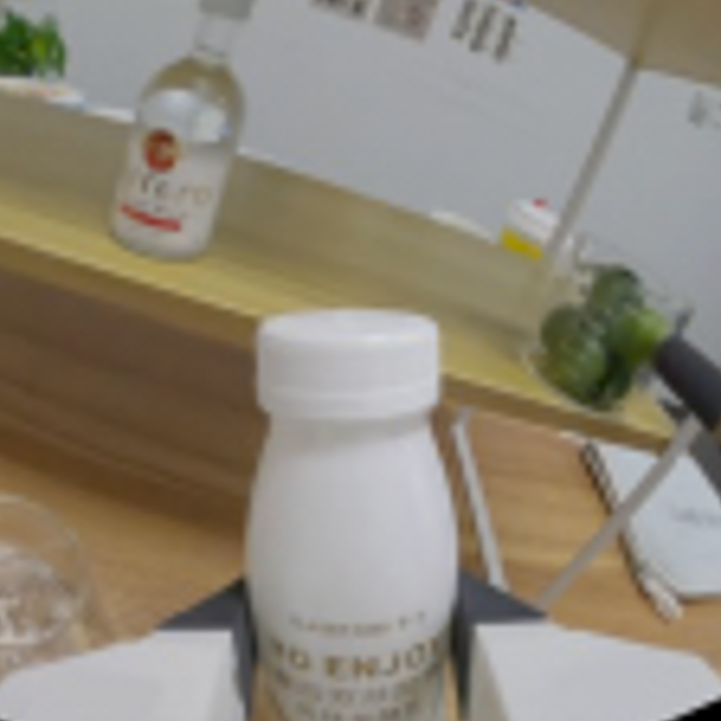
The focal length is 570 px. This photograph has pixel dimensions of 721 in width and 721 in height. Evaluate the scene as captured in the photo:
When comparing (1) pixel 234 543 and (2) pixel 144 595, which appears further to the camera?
(1) pixel 234 543

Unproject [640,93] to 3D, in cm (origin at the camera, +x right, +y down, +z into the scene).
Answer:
(111.1, -100.9, 181.6)

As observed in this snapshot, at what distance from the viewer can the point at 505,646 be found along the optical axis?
0.292 feet

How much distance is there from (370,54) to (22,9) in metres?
1.231

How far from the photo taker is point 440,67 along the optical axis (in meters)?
1.771

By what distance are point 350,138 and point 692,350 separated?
1.905 m

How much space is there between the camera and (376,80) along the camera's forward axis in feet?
5.870

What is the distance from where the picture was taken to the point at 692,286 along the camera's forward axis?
228.9cm

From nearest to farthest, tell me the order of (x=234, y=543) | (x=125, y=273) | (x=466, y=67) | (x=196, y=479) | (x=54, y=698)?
1. (x=54, y=698)
2. (x=125, y=273)
3. (x=234, y=543)
4. (x=196, y=479)
5. (x=466, y=67)

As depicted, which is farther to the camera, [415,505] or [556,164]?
[556,164]

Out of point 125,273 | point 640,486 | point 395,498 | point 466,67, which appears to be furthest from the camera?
point 466,67

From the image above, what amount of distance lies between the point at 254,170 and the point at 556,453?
362 mm

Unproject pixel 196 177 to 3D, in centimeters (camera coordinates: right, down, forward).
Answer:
(-5.4, -6.0, 17.3)

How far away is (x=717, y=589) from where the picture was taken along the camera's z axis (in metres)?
0.368

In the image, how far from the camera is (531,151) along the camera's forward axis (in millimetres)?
1943

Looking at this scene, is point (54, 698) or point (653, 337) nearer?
point (54, 698)

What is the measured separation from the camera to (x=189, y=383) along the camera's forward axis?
15.45 inches

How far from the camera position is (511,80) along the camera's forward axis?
5.898 feet

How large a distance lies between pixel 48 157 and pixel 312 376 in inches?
8.83

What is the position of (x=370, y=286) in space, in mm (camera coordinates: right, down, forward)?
(4, -31, 236)

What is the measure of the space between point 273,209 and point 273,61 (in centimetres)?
176.4

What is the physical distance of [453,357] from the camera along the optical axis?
20.9cm

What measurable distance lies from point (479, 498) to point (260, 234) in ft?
0.842
